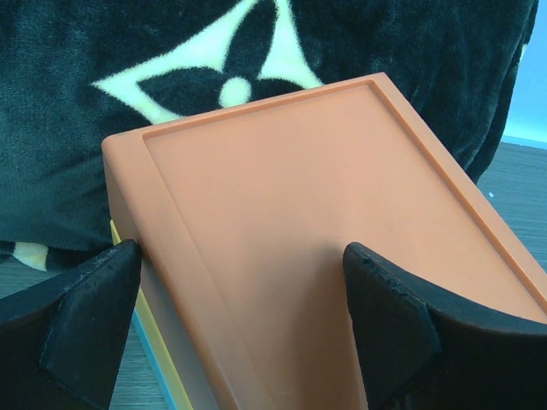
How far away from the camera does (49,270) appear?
29.7cm

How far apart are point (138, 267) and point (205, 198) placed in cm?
3.8

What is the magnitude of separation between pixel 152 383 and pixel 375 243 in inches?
9.21

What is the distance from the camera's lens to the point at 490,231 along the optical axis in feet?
0.58

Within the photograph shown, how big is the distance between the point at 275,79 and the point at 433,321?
19.1cm

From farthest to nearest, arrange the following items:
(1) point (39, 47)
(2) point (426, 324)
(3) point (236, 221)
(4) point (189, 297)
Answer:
1. (1) point (39, 47)
2. (3) point (236, 221)
3. (4) point (189, 297)
4. (2) point (426, 324)

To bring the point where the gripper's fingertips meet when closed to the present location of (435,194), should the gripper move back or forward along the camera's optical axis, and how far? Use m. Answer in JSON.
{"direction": "forward", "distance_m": 0.032}

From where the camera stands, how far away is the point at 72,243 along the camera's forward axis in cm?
27.3

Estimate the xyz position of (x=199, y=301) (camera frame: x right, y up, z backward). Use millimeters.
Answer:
(-25, -32, -121)

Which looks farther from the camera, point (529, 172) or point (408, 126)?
point (529, 172)

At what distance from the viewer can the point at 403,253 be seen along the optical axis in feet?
0.52

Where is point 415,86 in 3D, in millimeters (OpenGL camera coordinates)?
(96, 80, -258)

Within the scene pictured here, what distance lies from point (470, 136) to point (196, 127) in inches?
9.27

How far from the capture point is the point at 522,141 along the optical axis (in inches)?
24.67

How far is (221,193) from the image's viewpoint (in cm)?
14.5

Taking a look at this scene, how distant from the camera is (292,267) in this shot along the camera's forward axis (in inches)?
5.49

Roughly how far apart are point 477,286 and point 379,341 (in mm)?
76

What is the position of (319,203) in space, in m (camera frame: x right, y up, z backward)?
(0.019, 0.001, -0.157)

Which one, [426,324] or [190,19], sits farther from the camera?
[190,19]

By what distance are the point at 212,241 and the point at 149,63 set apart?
12.7 centimetres

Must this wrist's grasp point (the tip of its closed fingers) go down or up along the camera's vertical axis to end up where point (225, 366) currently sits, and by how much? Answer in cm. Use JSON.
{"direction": "down", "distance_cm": 3.2}

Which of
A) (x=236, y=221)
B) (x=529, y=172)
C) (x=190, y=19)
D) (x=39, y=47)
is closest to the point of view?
(x=236, y=221)

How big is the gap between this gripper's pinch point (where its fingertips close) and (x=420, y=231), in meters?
0.08

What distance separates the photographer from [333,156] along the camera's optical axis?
0.17m

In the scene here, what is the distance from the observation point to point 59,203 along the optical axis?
0.748 feet

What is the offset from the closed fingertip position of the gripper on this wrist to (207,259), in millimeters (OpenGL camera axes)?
(-9, -1, 18)

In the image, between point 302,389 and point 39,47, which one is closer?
point 302,389
